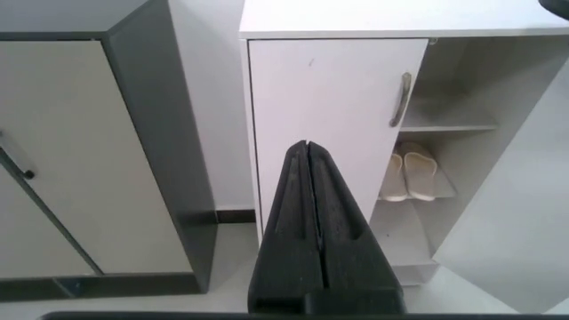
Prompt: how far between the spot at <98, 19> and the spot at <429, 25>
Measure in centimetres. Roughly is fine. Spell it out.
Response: Forty-six centimetres

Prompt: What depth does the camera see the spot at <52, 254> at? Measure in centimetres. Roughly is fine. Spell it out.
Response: Sixty-seven centimetres

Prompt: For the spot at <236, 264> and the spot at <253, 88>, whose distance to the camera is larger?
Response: The spot at <236, 264>

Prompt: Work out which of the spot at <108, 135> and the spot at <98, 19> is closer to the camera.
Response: The spot at <98, 19>

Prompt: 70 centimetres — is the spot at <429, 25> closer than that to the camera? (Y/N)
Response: Y

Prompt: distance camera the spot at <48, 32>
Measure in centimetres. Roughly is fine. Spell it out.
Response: Thirty-six centimetres

